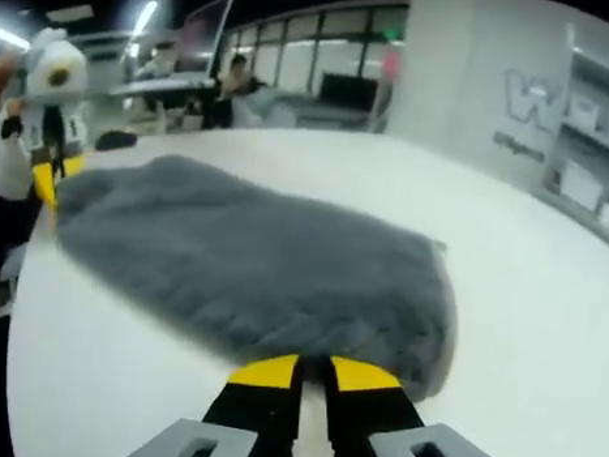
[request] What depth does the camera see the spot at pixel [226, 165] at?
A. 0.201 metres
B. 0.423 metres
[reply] B
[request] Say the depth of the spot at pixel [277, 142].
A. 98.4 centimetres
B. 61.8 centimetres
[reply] B
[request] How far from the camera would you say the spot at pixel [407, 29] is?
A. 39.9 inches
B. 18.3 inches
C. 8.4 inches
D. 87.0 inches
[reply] D
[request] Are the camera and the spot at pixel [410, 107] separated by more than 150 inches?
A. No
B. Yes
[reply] A
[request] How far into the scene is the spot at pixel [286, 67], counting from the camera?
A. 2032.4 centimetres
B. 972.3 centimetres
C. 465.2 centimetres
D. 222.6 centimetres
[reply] C
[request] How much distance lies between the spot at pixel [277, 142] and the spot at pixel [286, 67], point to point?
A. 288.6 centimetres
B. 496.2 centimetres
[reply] B
